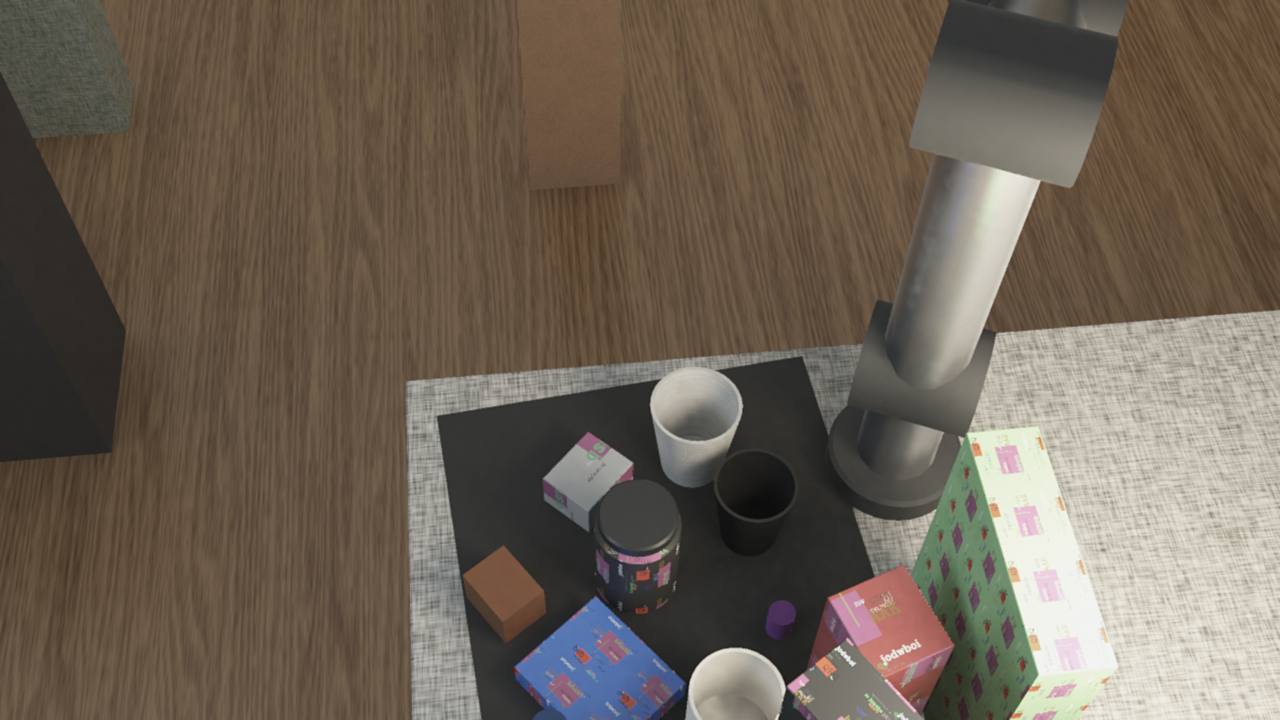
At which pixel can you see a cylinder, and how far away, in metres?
[780,620], 1.257 metres

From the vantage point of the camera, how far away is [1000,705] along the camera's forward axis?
102.6cm

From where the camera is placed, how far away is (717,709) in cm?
123.9

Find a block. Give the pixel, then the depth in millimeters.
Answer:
(504, 594), 1252 millimeters

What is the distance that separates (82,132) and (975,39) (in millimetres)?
2288

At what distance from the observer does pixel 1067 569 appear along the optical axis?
98.4 cm

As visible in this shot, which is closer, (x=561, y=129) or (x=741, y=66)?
(x=561, y=129)

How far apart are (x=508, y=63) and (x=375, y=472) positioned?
0.980 meters

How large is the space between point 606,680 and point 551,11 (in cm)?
140.2

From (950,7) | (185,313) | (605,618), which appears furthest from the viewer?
(185,313)

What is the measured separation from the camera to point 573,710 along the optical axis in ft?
3.970

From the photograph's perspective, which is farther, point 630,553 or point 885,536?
point 885,536

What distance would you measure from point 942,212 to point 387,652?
1.420 m

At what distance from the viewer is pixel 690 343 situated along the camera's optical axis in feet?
8.183

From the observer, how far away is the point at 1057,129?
865 millimetres

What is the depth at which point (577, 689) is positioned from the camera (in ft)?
4.006

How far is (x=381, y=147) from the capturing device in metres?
2.748

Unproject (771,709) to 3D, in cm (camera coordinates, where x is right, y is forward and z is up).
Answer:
(11.3, 121.1, -30.0)

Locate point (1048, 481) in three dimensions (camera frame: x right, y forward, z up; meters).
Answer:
(0.297, 1.024, -0.088)
